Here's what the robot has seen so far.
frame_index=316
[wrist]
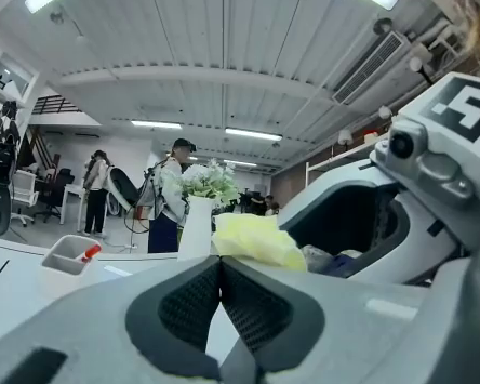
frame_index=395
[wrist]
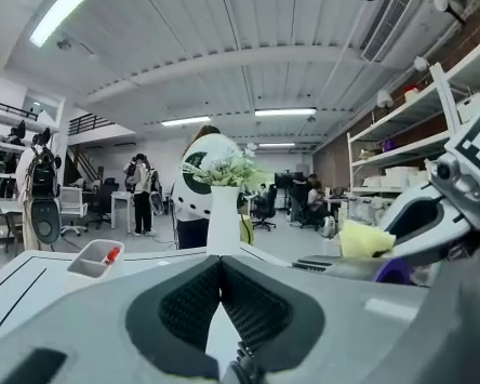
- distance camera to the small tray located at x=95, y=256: 0.30 m
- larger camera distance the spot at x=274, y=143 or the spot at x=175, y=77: The spot at x=274, y=143
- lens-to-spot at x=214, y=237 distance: 0.43 m
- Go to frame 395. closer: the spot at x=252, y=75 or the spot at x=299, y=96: The spot at x=252, y=75
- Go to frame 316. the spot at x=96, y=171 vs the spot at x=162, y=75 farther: The spot at x=96, y=171
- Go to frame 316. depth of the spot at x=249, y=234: 0.09 m
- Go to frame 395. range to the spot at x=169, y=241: 2.79 m
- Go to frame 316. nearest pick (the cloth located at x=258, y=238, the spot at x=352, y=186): The cloth located at x=258, y=238
